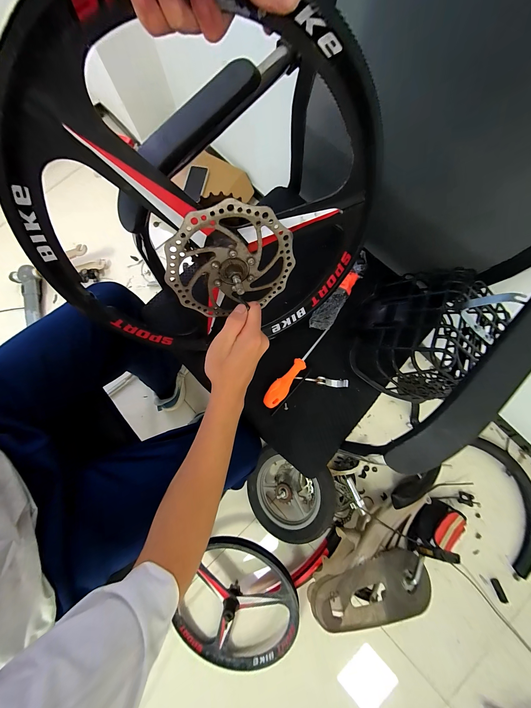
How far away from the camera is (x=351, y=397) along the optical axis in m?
0.45

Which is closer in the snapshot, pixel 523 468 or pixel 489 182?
pixel 489 182

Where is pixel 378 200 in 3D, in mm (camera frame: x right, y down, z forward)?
(207, -282, 435)

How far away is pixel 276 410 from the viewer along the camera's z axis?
44.3 cm

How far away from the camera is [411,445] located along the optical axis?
27.3 centimetres

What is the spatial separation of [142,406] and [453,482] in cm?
116.1

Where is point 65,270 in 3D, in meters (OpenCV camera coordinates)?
(-0.234, -0.098, 0.278)

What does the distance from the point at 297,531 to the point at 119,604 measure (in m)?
0.63

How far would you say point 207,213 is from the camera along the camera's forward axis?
22.7 centimetres

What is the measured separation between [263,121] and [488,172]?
38.3 cm

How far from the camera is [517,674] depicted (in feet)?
2.45

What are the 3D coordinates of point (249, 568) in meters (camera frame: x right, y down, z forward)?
(-0.055, 0.719, 0.795)

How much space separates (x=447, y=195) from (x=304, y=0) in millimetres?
364

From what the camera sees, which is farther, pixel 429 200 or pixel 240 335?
pixel 429 200

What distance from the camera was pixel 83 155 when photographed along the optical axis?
0.683ft

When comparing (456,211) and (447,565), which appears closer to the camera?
(456,211)

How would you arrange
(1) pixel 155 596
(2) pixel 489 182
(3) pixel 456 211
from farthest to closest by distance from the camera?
(3) pixel 456 211 > (2) pixel 489 182 > (1) pixel 155 596

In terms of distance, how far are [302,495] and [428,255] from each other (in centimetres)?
76.7

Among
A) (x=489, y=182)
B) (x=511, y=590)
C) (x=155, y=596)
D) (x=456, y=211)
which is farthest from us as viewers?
(x=511, y=590)

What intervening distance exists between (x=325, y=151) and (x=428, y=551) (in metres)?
0.96

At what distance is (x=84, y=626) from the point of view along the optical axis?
19.6 centimetres

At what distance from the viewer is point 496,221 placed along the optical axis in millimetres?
388

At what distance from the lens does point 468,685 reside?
743 mm
